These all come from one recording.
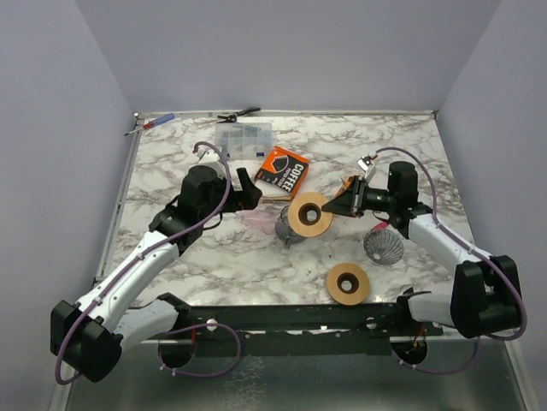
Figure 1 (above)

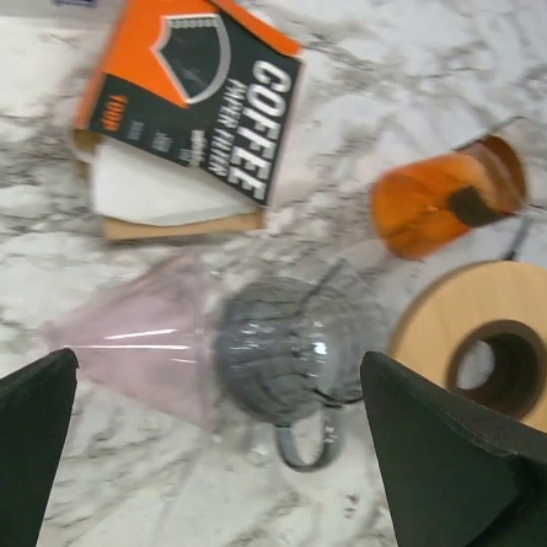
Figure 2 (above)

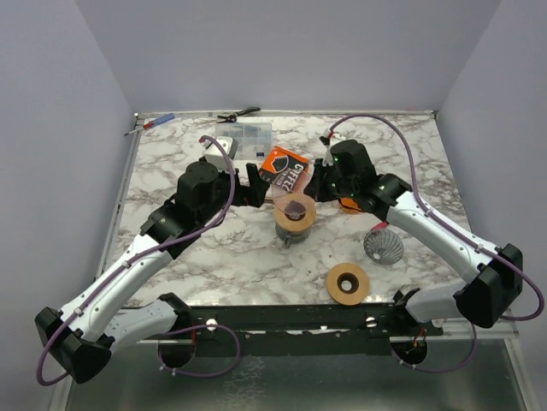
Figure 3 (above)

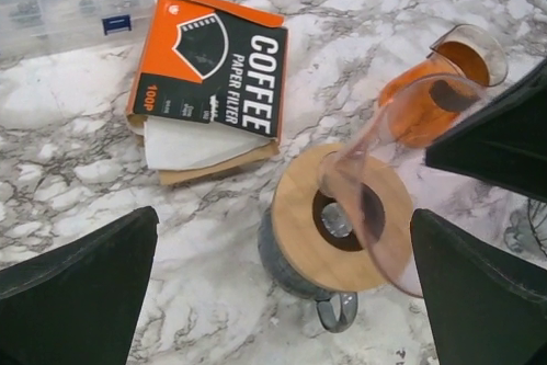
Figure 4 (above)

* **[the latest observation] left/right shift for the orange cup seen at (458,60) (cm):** right 17.0
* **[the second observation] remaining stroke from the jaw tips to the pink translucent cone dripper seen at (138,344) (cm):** 11.1
